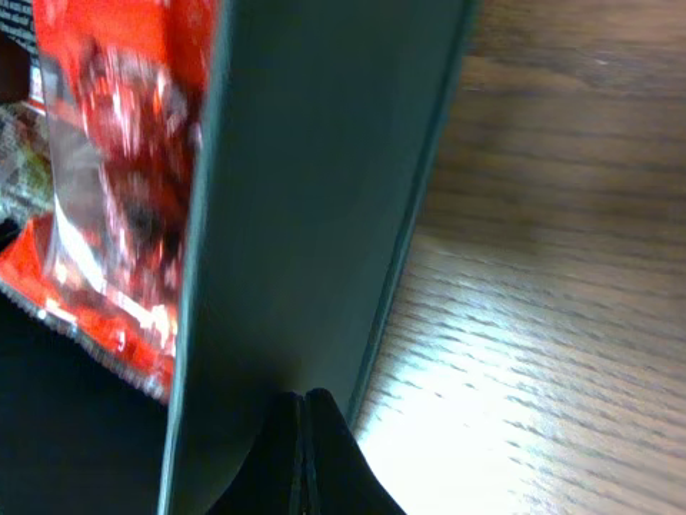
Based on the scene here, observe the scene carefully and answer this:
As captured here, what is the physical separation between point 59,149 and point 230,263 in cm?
8.8

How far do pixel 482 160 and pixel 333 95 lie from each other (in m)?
0.05

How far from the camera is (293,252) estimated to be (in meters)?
0.08

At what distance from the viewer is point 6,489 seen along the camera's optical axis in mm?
119

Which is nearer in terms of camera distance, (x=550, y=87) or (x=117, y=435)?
(x=550, y=87)

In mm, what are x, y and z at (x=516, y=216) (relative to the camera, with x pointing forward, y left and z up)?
(114, -41, 10)

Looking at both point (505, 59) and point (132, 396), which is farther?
point (132, 396)

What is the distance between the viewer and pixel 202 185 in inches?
2.43

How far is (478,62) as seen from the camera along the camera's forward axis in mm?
110

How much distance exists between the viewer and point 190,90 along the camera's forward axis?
10.6 cm

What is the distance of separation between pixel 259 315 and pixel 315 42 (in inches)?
1.77

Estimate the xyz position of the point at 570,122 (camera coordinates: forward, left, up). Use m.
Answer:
(0.105, -0.049, 0.029)

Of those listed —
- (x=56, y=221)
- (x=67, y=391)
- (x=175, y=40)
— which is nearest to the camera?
(x=175, y=40)

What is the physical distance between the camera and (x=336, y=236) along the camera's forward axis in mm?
93

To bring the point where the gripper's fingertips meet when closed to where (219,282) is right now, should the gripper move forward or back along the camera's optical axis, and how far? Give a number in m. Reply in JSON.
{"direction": "back", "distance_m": 0.024}

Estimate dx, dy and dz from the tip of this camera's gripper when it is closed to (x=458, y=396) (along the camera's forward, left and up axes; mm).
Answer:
(36, -41, -4)

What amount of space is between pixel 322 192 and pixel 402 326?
0.06 m

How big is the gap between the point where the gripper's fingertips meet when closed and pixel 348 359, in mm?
28

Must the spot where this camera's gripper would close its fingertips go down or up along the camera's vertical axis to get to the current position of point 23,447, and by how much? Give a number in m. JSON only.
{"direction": "down", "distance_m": 0.023}

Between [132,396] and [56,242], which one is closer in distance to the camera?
[56,242]

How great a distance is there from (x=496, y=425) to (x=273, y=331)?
0.245 ft

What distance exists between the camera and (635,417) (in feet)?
0.37

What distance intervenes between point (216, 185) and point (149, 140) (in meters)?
0.06

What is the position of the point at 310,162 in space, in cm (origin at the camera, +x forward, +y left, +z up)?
(7.8, 0.6, 1.6)

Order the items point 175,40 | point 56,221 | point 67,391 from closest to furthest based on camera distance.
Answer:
1. point 175,40
2. point 56,221
3. point 67,391

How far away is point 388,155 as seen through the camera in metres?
0.10

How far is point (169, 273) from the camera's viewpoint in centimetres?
11.8
